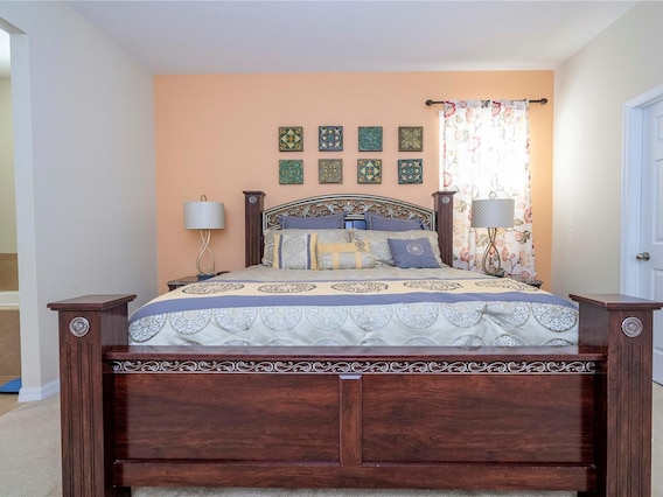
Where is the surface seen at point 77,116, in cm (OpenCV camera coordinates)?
(-199, -104, 304)

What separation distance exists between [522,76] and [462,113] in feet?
2.54

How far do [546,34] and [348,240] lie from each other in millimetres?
2490

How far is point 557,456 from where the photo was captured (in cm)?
145

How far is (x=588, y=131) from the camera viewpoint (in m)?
3.48

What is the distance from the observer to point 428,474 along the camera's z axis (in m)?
1.45

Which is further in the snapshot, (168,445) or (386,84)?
(386,84)

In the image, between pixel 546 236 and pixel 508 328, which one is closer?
pixel 508 328

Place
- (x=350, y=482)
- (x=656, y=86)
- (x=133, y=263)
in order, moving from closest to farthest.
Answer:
(x=350, y=482)
(x=656, y=86)
(x=133, y=263)

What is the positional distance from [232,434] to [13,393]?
2289mm

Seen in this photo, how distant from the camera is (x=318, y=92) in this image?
412 centimetres

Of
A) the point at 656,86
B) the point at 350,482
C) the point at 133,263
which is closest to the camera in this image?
the point at 350,482

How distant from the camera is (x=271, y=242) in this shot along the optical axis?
353cm

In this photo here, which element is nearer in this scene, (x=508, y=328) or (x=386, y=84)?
(x=508, y=328)

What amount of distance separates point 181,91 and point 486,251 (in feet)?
12.0

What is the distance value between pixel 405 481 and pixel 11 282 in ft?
15.0

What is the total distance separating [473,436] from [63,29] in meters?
3.74

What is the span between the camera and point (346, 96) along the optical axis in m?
4.12

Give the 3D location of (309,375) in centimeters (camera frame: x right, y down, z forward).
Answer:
(-8, 49, 148)

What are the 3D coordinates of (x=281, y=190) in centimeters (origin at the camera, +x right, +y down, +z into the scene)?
(-54, -63, 418)

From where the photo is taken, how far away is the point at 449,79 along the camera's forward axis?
4063 millimetres

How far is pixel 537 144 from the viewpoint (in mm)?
4105

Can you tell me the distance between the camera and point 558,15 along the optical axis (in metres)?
3.04
